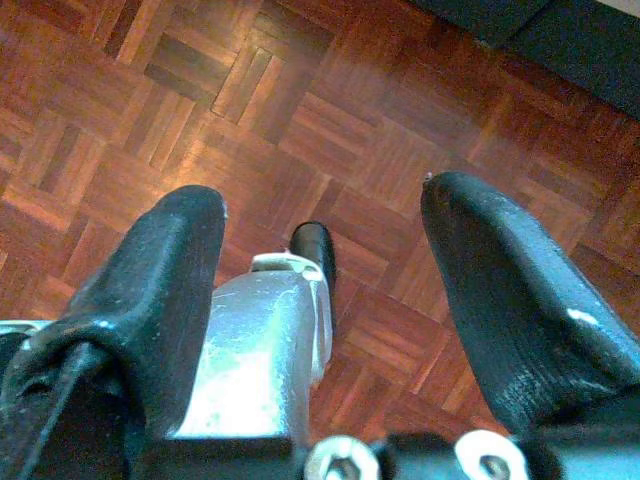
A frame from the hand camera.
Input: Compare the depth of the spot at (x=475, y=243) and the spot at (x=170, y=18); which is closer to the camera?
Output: spot at (x=475, y=243)
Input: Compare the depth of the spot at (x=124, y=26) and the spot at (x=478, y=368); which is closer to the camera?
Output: spot at (x=478, y=368)
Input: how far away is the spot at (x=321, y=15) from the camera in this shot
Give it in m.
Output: 0.641
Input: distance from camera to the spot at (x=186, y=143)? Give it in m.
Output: 0.667
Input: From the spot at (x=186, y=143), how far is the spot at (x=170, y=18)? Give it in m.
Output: 0.204
